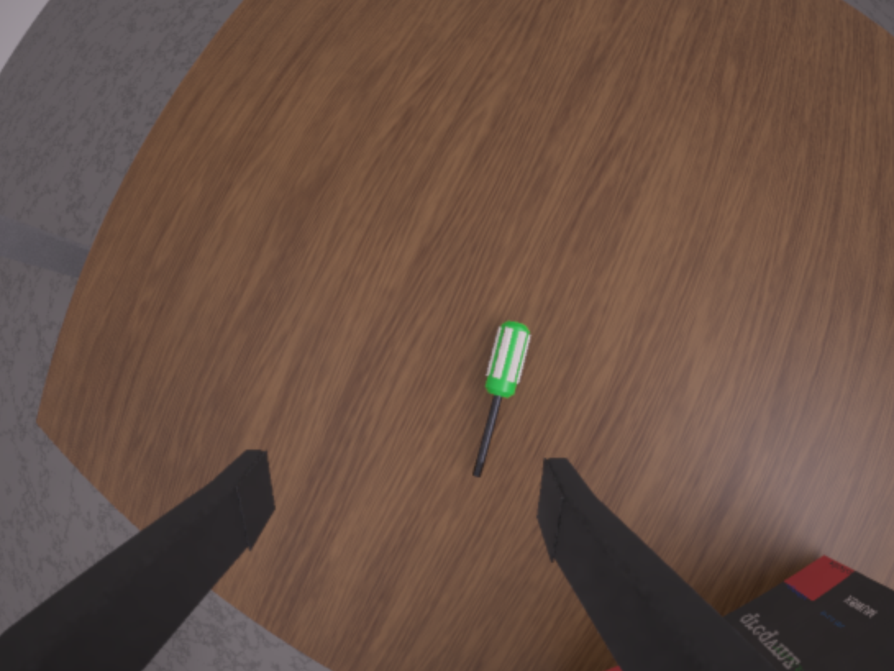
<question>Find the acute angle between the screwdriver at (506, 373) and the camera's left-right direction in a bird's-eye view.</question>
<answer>75 degrees</answer>
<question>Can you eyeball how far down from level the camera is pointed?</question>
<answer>78 degrees</answer>
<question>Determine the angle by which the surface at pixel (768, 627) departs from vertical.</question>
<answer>0 degrees</answer>
